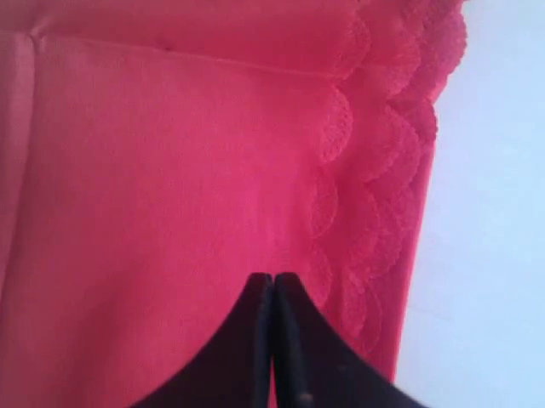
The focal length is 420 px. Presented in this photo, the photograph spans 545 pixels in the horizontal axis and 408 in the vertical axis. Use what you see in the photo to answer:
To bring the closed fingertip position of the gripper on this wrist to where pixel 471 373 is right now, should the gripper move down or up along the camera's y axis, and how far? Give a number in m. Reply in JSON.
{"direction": "down", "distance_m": 0.044}

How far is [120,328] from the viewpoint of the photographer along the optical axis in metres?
0.211

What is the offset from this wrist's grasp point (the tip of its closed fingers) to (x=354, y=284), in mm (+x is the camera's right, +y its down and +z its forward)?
(36, 10, 66)

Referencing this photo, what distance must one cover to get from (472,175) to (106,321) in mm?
188

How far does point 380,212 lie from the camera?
183mm

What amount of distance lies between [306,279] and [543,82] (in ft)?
0.438

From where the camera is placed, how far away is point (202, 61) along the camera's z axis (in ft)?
0.682

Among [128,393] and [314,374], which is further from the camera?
[128,393]

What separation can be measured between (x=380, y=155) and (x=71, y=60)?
0.164 meters

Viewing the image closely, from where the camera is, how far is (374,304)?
18.2 cm

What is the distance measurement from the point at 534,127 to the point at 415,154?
52mm

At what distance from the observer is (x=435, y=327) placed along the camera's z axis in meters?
0.181

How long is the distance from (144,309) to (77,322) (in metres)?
0.038

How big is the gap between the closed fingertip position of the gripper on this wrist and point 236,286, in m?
0.086

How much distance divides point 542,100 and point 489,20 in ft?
0.135

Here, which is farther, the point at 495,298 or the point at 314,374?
the point at 495,298

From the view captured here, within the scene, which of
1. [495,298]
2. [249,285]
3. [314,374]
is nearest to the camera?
[314,374]

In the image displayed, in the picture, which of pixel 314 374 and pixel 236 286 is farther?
pixel 236 286

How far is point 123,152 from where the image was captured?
0.215 meters

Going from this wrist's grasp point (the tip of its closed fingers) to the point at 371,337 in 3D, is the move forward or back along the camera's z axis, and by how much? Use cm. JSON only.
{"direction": "forward", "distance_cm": 6.0}

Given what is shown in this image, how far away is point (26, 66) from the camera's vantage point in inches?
8.66

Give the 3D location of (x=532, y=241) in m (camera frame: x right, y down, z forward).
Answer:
(0.111, 0.023, 0.180)

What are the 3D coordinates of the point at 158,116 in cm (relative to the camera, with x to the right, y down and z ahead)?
(-5.6, -3.5, 21.2)

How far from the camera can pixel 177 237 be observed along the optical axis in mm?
210

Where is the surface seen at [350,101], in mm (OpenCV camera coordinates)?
(36, -38, 188)

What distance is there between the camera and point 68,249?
21.9 centimetres

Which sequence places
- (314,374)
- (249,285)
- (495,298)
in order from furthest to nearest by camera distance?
(495,298), (249,285), (314,374)
